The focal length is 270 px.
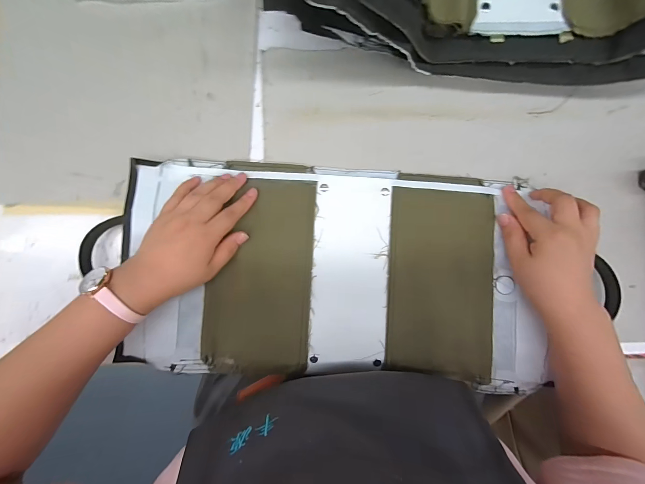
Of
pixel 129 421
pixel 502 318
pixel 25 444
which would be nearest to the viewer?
pixel 25 444

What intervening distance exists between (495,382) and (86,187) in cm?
53.2

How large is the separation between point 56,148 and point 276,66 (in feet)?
0.931

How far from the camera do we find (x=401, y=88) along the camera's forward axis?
0.333 m

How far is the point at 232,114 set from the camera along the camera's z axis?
1.111ft

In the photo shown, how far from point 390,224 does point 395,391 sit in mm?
178

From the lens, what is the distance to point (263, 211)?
0.323m

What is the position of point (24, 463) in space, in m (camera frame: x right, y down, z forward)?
(-0.257, 0.191, 0.236)

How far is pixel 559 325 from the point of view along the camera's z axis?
0.903 feet

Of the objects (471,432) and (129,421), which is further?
(129,421)

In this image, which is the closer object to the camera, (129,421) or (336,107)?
(336,107)

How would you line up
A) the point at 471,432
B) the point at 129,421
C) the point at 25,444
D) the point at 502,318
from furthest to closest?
the point at 129,421, the point at 502,318, the point at 25,444, the point at 471,432

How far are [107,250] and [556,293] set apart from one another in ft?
1.631

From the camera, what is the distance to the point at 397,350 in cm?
31.5

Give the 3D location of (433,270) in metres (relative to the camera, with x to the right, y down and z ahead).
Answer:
(0.127, 0.033, 0.313)

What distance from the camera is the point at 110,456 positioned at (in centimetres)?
35.7

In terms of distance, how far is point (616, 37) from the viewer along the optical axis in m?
0.298

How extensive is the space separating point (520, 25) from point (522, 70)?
4.6 centimetres

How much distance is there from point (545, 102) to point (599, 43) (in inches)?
2.61

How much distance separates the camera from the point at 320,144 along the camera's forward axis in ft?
1.102

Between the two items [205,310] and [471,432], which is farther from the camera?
[205,310]

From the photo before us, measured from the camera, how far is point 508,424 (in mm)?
530

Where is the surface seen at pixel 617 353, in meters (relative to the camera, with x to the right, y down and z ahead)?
(0.288, 0.108, 0.267)
